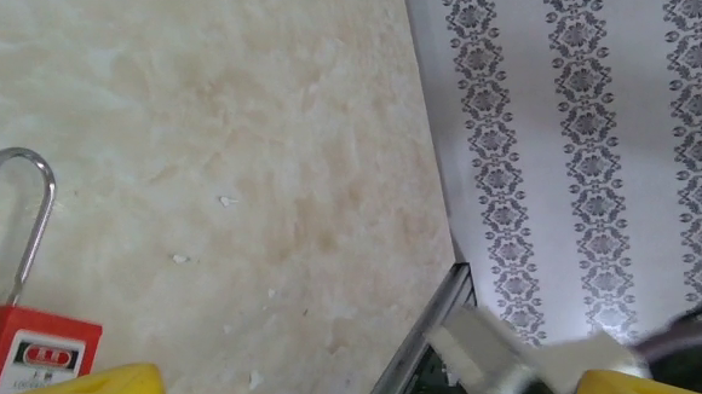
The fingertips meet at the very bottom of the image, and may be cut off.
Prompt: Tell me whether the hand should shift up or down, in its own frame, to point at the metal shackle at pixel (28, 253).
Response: You'd move down.

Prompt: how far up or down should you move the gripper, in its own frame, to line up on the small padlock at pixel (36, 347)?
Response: Go 4.7 cm down.

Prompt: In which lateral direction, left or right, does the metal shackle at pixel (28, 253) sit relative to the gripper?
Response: Pretty sure it's left.

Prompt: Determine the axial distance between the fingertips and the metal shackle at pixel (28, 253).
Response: Roughly 9.5 cm.

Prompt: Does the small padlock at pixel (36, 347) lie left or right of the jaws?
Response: Left, judging by the image.

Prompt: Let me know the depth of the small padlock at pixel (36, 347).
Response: I'd estimate 17.3 cm.

